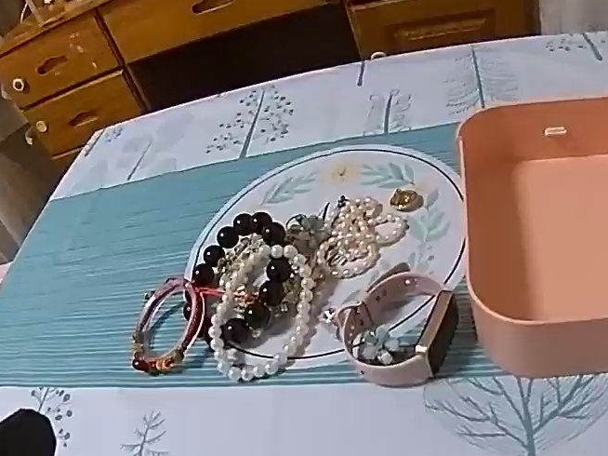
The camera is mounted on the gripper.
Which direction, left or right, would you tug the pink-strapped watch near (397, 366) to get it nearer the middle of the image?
left
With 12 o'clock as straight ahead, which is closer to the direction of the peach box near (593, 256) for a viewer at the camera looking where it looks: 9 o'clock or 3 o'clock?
3 o'clock
